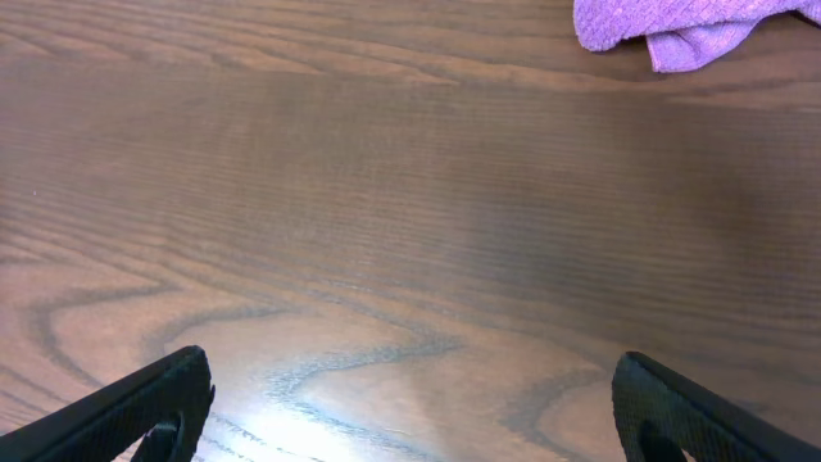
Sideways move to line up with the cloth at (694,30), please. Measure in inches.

The left-right offset of the cloth at (694,30) with respect to the end effector is 7.1 inches to the right.

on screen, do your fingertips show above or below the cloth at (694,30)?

In the 2D image, the fingertips are below the cloth at (694,30).

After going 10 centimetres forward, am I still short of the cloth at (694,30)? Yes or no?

Yes

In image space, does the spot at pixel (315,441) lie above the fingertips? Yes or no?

No.

